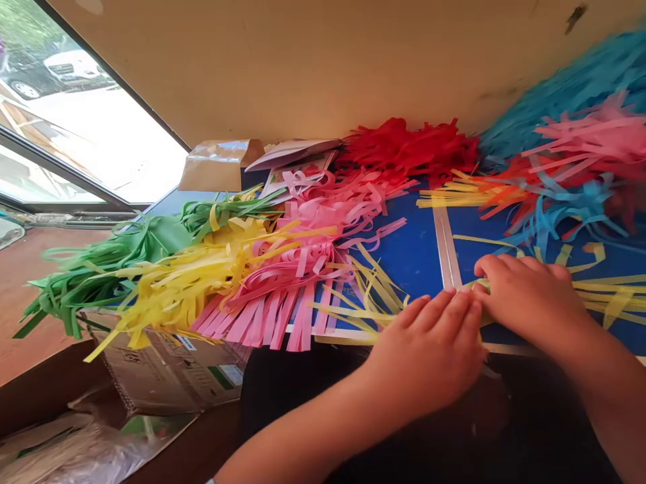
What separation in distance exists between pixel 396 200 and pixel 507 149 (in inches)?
9.07

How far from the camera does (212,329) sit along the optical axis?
0.28 m

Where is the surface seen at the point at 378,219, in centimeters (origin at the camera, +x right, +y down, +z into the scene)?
(9.5, -5.0, 34.7)

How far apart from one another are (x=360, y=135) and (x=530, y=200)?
440mm

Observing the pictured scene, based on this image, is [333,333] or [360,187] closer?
[333,333]

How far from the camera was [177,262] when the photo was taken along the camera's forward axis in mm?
372

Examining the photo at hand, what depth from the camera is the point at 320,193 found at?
38.9cm

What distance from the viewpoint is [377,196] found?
366 millimetres

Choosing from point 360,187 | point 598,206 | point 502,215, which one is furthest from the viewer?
point 360,187

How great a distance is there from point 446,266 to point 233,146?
0.55 m

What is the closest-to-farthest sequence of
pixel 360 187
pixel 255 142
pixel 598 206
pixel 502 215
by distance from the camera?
1. pixel 598 206
2. pixel 502 215
3. pixel 360 187
4. pixel 255 142

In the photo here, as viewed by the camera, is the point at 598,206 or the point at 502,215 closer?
the point at 598,206

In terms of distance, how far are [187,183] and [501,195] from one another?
64.2cm

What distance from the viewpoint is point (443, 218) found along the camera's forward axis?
31.2 cm

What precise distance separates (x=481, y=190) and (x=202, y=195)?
55.6 cm

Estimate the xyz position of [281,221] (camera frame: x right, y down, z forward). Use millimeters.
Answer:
(-69, -47, 386)

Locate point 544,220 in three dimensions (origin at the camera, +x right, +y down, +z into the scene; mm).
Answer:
(295, -38, 237)

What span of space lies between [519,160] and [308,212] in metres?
0.36

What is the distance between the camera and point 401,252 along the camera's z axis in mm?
293

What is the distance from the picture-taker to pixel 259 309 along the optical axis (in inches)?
10.94

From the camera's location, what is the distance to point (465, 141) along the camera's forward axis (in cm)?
35.8

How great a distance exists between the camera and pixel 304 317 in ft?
0.85

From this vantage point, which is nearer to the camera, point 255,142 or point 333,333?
point 333,333
